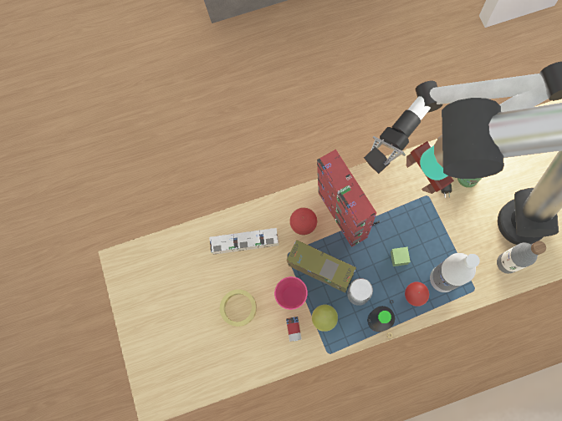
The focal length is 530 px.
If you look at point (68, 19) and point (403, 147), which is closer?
point (403, 147)

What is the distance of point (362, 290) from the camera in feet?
4.415

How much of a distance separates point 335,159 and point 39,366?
1.501 meters

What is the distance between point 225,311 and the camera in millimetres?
1463

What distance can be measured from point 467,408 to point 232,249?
3.155ft

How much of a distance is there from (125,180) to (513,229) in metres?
1.536

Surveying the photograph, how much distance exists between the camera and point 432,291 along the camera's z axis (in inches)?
56.51

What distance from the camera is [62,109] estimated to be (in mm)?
2350

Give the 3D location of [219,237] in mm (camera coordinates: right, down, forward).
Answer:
(-170, 76, 1488)

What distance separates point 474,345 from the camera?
1.956 m

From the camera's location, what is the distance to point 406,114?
1.444 m

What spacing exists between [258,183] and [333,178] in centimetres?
96.8

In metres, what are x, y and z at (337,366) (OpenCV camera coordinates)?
(0.212, 0.586, 1.979)

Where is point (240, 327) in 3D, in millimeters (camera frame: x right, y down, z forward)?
(-110, 319, 1455)

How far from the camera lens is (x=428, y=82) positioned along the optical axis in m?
1.445

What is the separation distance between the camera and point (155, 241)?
1537mm

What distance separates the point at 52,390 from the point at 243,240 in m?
1.111

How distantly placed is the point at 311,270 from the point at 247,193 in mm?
865

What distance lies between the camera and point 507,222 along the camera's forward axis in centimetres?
143.4

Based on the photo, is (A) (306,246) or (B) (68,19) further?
(B) (68,19)
